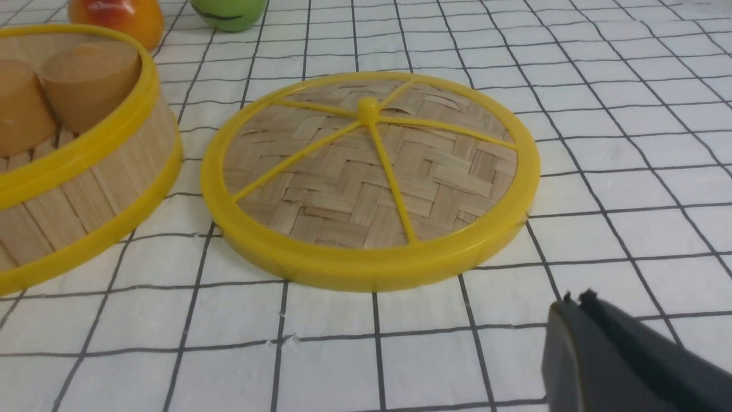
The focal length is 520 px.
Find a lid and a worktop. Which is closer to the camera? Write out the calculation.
Lid: pixel (370, 171), depth ≈ 30.7 cm
Worktop: pixel (629, 114), depth ≈ 40.3 cm
Comparison: 30.7 < 40.3
Answer: lid
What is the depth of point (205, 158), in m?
0.350
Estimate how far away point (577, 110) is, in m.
0.410
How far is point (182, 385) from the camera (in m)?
0.244
